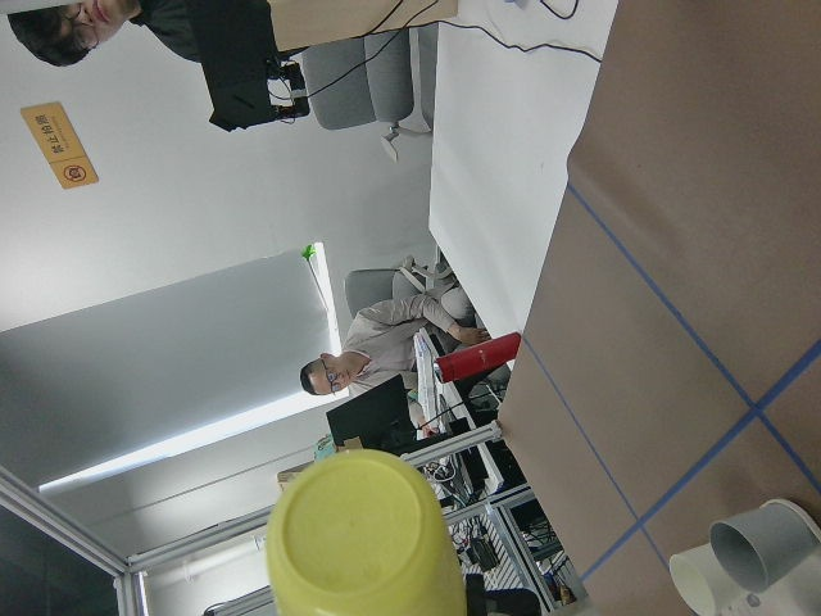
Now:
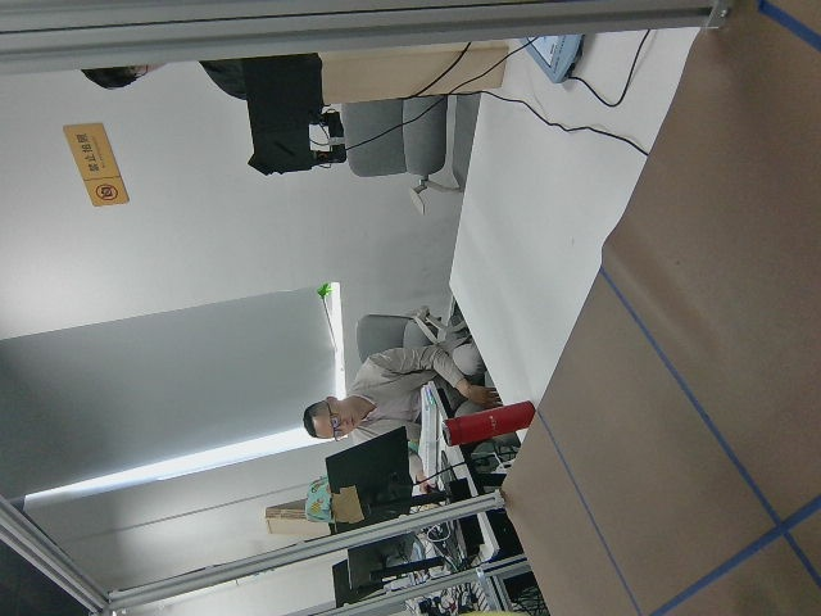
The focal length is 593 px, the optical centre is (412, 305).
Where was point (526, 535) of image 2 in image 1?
[525, 460]
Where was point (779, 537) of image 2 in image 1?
[754, 419]
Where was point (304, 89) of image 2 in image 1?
[255, 37]
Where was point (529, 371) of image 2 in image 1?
[512, 301]
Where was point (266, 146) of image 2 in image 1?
[224, 101]
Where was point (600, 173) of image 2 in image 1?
[561, 91]
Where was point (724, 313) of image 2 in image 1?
[686, 209]
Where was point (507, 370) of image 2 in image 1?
[492, 304]
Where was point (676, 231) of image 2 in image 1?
[634, 134]
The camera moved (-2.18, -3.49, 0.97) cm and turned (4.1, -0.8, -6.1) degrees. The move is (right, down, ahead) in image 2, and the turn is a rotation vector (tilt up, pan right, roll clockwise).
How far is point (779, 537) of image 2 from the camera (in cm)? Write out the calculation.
In image 1: (754, 419)
Lens distortion: small
Without the rotation = (754, 419) rotated by (-4.1, 0.8, 6.1) degrees = (755, 502)
Shift in y = 502 - 537 = -35 px
Pixels from centre = 502 - 305 = 197 px
Depth = (focal length · move down - pixels from centre · move ahead) / shift = (593 · (-3.49) - 197 · 0.97) / (-35) = (-2069.57 - 191.09) / (-35) = -2260.66 / (-35) = 64.6 cm
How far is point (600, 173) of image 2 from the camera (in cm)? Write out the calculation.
In image 1: (561, 91)
Lens distortion: small
Without the rotation = (561, 91) rotated by (-4.1, 0.8, 6.1) degrees = (586, 154)
Shift in y = 154 - 173 = -19 px
Pixels from centre = 154 - 305 = -151 px
Depth = (focal length · move down - pixels from centre · move ahead) / shift = (593 · (-3.49) - (-151) · 0.97) / (-19) = (-2069.57 - (-146.47)) / (-19) = -1923.1 / (-19) = 101.2 cm
